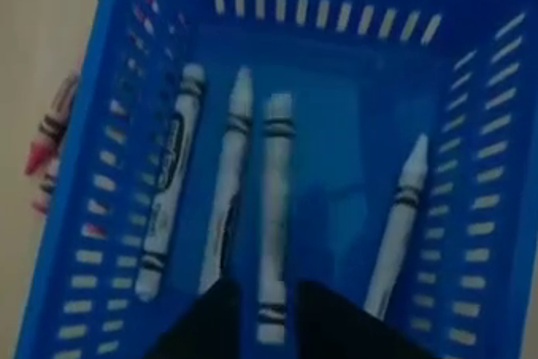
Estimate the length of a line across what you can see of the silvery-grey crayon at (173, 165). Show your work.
True size ≈ 8.4 cm
Edges: (143, 301), (196, 63)
Size in the image = √((196 - 143)² + (301 - 63)²) = 244 px
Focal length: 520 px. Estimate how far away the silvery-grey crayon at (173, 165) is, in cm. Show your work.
Distance = focal length · true size / size in the image = 520 · 8.4 / 244 = 17.9 cm
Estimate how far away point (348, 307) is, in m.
0.090
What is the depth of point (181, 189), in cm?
18.1
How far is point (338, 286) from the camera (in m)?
0.174
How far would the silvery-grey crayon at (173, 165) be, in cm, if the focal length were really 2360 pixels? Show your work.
Distance = focal length · true size / size in the image = 2360 · 8.4 / 244 = 81.2 cm
